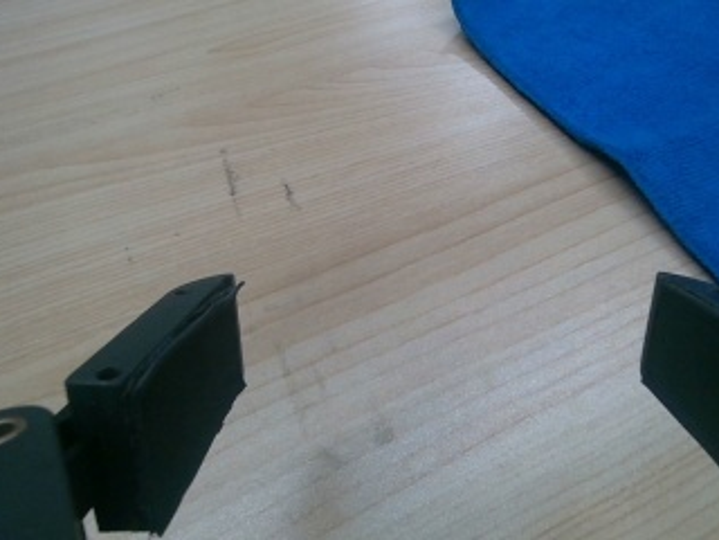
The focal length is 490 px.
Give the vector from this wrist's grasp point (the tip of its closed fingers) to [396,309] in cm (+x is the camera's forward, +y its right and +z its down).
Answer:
(4.9, -0.4, 0.6)

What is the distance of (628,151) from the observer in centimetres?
18.3

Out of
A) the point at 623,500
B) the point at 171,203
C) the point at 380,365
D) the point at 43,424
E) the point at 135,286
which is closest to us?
the point at 43,424

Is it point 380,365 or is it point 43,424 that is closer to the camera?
point 43,424

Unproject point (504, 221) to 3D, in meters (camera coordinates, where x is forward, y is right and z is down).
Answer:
(0.177, 0.054, -0.018)

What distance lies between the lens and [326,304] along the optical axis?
16.5 centimetres

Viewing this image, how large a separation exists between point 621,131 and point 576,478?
139 mm

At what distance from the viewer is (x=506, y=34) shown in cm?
24.1

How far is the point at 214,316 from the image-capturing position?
0.283 feet

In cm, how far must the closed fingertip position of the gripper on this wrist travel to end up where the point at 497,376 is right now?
4.7

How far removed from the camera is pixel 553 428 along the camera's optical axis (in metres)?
0.134

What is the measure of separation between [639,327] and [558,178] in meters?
0.067

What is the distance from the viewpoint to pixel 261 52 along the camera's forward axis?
256 mm

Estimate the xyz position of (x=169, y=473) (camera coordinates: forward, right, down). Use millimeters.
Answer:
(73, -28, 30)

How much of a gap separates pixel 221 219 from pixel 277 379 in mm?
72

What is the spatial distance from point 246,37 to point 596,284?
0.719ft

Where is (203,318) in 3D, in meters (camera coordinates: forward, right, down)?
(0.082, -0.026, 0.008)

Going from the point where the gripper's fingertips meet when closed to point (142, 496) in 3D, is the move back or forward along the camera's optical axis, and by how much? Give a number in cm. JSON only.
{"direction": "back", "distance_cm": 4.5}

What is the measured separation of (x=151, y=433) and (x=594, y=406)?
11.9cm

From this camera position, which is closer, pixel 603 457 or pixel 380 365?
pixel 603 457

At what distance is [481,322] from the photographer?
0.155 meters

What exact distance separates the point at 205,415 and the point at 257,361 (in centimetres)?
7.3

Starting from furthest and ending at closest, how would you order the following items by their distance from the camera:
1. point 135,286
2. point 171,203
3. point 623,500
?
1. point 171,203
2. point 135,286
3. point 623,500

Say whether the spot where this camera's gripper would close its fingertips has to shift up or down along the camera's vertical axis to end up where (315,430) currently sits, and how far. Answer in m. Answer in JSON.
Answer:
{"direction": "down", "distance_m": 0.039}

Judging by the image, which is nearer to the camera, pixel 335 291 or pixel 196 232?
pixel 335 291

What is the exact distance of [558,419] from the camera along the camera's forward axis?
0.135 metres

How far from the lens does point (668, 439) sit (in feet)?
0.423
